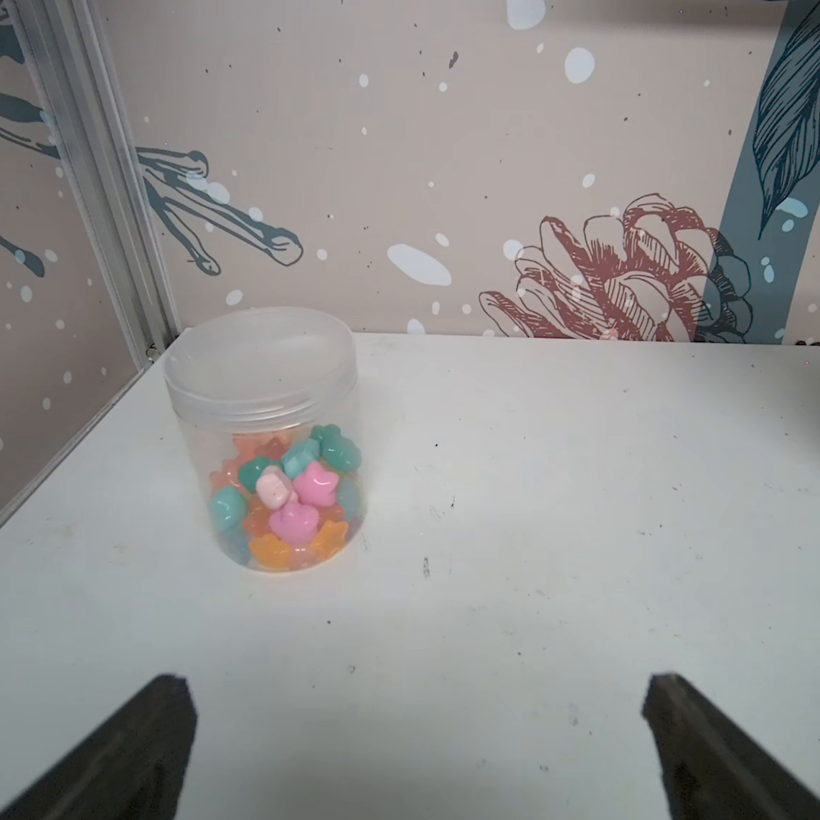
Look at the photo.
I need to move sideways to line up with the candy jar seen at column 277, row 447, and the move is 61 millimetres to the left.
Measured along the approach axis, the fingertips are short of the candy jar seen at column 277, row 447 by 118 millimetres.
